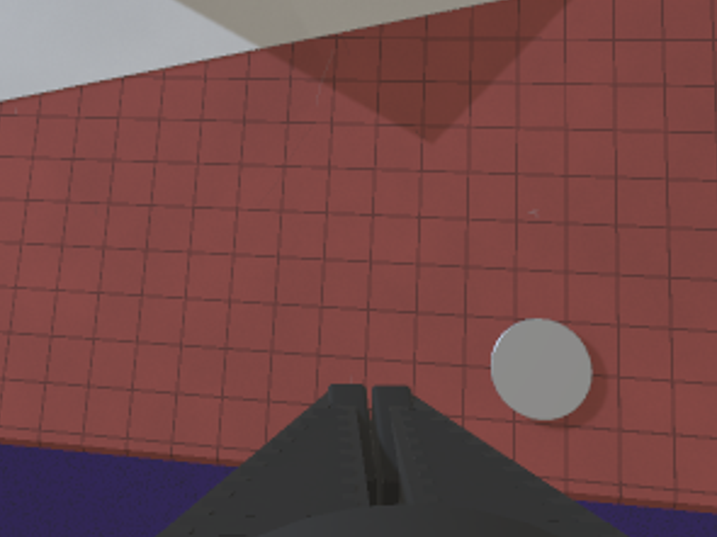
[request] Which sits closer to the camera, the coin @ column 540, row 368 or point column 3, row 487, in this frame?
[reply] The coin @ column 540, row 368 sits closer.
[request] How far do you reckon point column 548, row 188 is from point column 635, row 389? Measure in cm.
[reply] Around 5.1 cm.
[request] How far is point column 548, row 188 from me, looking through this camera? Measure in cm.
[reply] I'd estimate 19.5 cm.
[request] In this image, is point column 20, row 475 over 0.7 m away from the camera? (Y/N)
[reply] Y
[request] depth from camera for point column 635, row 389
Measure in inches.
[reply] Looks like 7.5 in.
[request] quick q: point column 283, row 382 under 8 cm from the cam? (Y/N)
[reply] N
